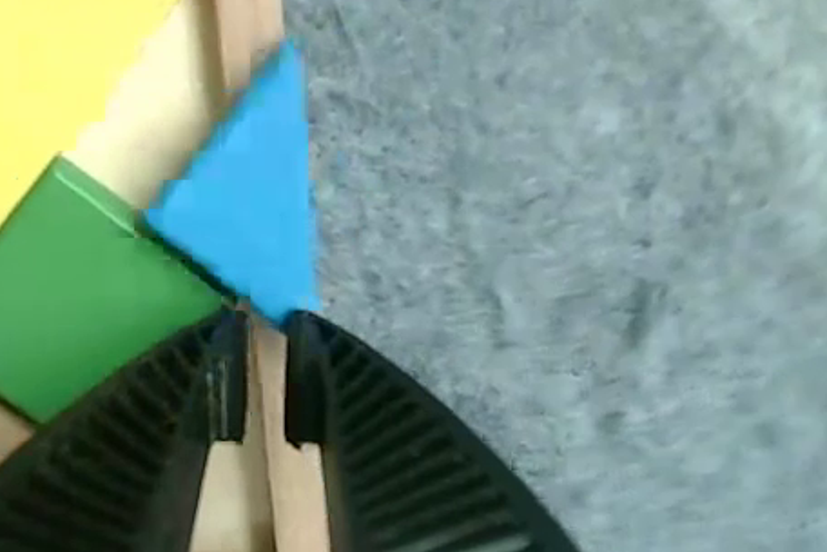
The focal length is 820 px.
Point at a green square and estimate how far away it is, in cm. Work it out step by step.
Location: (64, 291)
Opposite edges: (4, 402), (139, 231)
Apparent span = sqrt((139 - 4)**2 + (402 - 231)**2) = 218 px
Physical span ~ 3.5 cm
Depth = focal length * physical span / apparent span = 820 * 3.5 / 218 = 13.2 cm
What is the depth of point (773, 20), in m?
0.138
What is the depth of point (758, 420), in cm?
15.3
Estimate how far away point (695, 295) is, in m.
0.146
